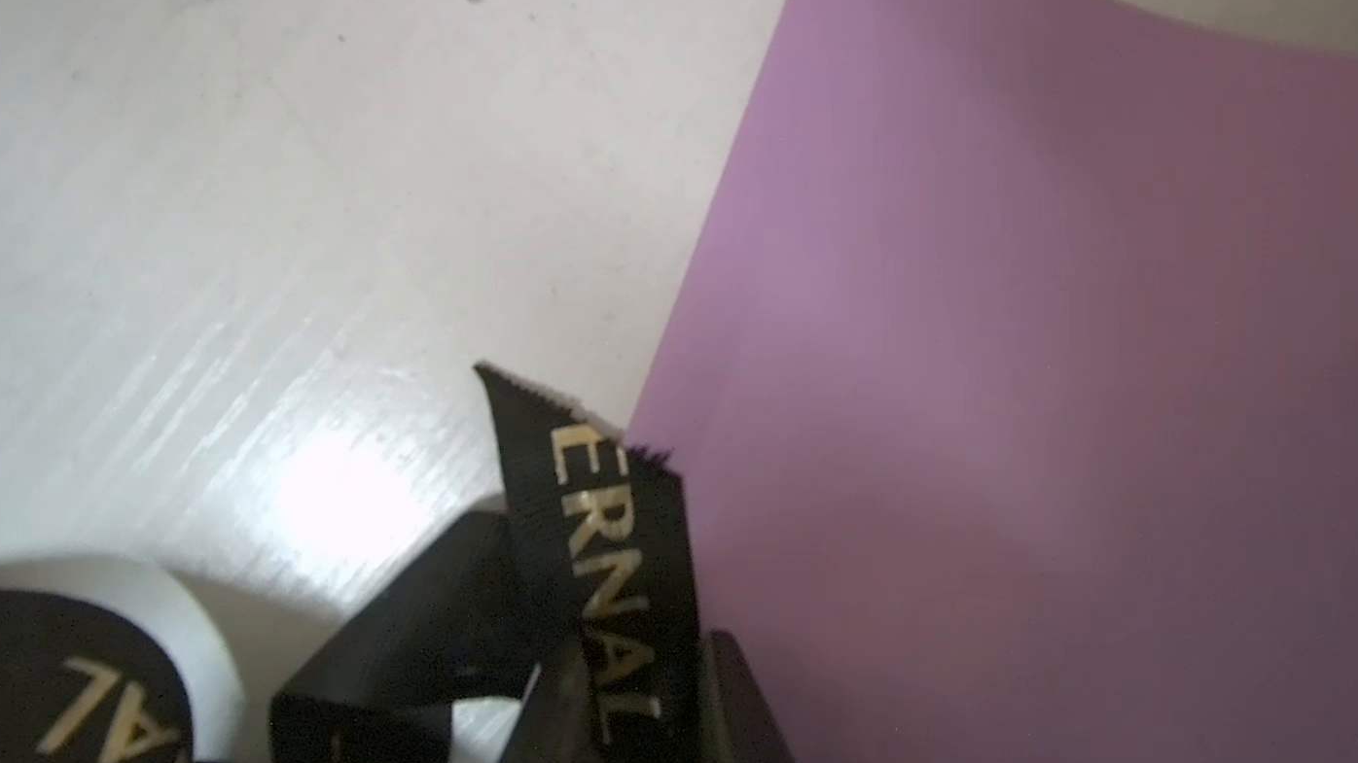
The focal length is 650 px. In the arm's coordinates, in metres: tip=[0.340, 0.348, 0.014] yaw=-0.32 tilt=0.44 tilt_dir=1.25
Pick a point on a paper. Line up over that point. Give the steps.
Paper: pixel (1100, 404)
Where the gripper would land: (639, 670)
Gap right in the image ~ 0.066 m
Gap up in the image ~ 0.036 m
Image right, in the arm's axes = (cos(yaw), sin(yaw)) = (cos(-0.32), sin(-0.32)) = (0.949, -0.315)
Image up, in the arm's axes = (-sin(yaw), cos(yaw)) = (0.315, 0.949)
Move = gap right * image right + gap up * image up = 0.066 * (0.949, -0.315) + 0.036 * (0.315, 0.949) = (0.074, 0.013) m
New position = tip + move = (0.340, 0.348) + (0.074, 0.013) = (0.414, 0.361) m
Length of the move = sqrt(0.074**2 + 0.013**2) = 0.075 m
Lined up before moving (within 0.02 m)? 0.075 >= 0.02, so no
